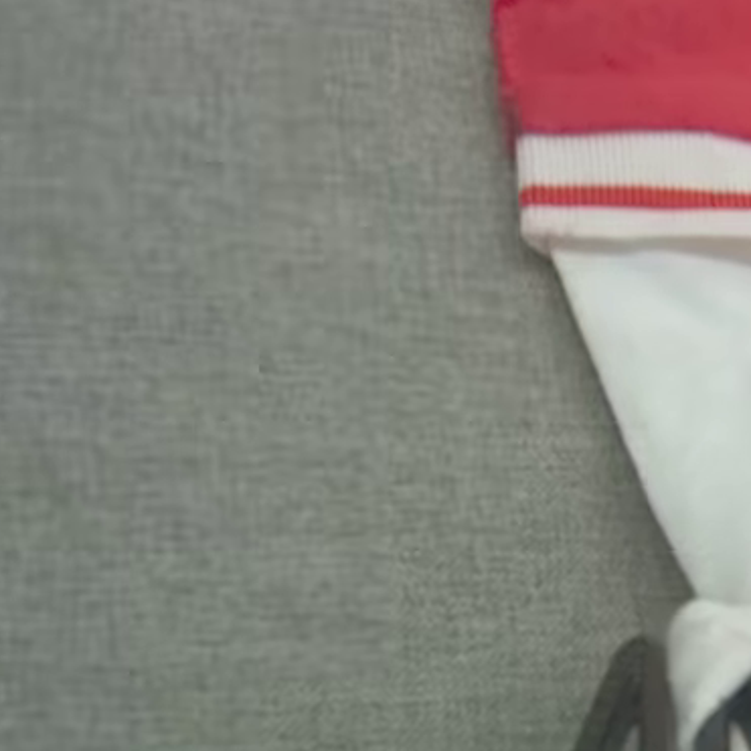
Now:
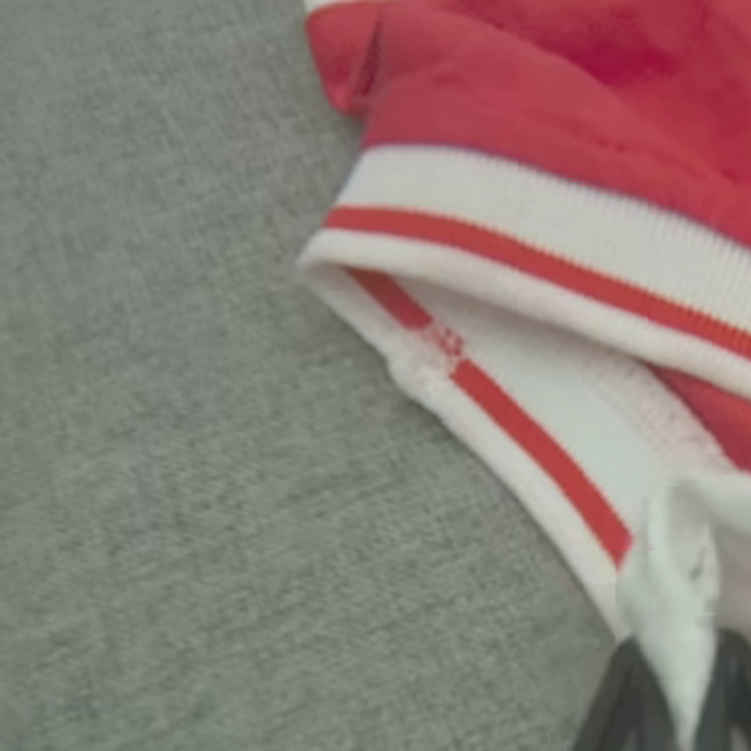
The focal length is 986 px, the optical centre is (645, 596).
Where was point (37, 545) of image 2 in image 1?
out of view
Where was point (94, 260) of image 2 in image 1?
out of view
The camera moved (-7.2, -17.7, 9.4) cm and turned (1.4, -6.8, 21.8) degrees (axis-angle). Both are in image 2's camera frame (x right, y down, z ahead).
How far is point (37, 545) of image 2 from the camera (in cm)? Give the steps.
Match in image 1: out of view, so can't triangulate
Estimated depth ~ 11.5 cm
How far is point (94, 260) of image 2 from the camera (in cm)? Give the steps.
Match in image 1: out of view, so can't triangulate
Estimated depth ~ 13.4 cm
